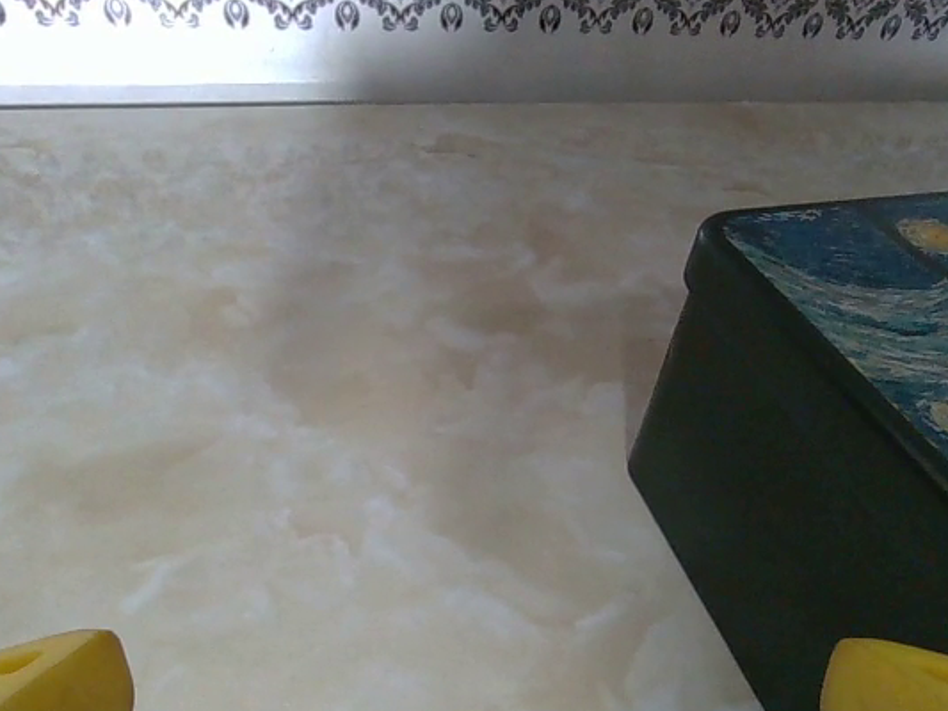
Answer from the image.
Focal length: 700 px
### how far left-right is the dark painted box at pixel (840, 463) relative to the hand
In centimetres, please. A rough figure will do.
right 7 centimetres

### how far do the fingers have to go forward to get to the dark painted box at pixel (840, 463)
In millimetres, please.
47 millimetres

